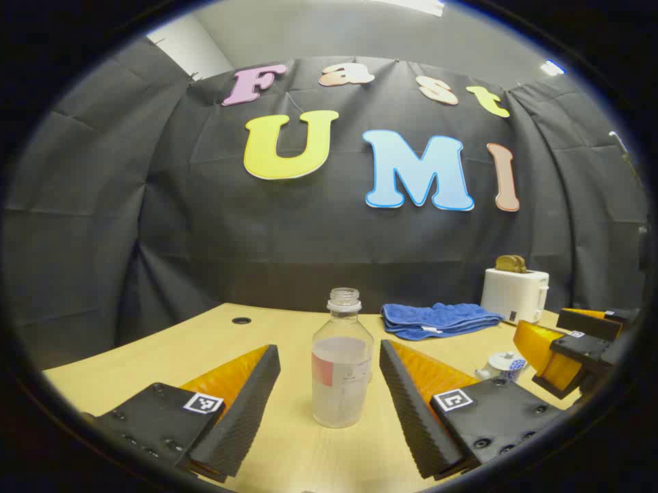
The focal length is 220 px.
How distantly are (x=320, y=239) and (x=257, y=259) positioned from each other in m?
0.215

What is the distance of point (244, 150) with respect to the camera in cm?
68.5

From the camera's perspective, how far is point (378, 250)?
646mm

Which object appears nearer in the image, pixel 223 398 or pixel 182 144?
pixel 223 398

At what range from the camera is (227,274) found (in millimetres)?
691

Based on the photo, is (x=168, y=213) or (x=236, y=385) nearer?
(x=236, y=385)

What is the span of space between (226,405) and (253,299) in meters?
0.672

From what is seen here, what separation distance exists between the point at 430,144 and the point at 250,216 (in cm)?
67.8

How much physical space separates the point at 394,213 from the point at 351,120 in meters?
0.402

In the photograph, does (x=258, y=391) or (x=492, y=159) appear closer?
(x=258, y=391)

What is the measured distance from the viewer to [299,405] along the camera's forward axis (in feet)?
0.782

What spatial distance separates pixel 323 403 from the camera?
0.559 ft

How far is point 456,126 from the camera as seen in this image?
647 millimetres

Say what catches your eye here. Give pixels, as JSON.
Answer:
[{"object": "wooden table", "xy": [288, 452]}, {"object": "teapot", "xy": [500, 364]}]

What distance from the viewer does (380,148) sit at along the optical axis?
630 mm

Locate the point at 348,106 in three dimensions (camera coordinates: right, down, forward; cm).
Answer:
(7.4, -58.2, 64.6)

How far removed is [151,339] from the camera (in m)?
0.349

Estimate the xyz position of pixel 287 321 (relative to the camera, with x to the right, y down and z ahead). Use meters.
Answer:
(-0.122, 0.251, 0.603)
